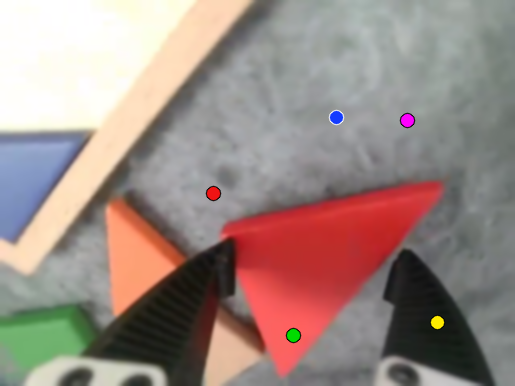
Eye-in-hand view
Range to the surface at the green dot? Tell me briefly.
It's roughly 13.5 cm from the lens.
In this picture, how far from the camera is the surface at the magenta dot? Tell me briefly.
That's 9.9 cm.
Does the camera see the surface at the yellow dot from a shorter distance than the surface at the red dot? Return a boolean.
True
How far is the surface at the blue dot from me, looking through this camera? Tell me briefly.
I'd estimate 10.0 cm.
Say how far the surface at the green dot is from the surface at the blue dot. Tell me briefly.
I'd say 8.2 cm.
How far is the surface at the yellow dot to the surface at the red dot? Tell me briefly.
Straight line: 7.0 cm.
